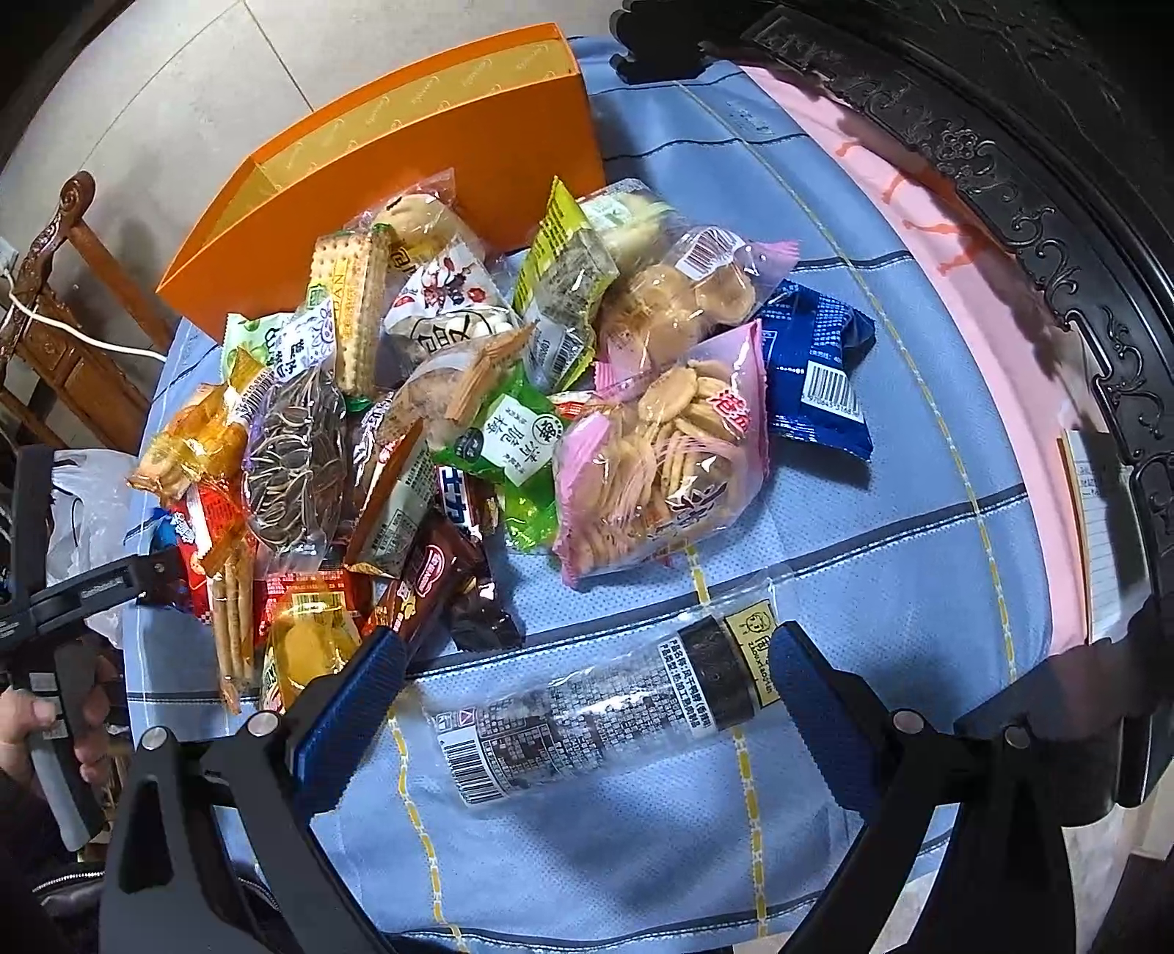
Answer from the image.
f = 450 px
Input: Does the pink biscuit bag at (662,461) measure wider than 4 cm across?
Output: yes
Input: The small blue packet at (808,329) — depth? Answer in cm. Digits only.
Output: 16.5
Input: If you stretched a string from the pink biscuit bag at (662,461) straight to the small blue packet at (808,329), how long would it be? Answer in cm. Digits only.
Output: 9.2
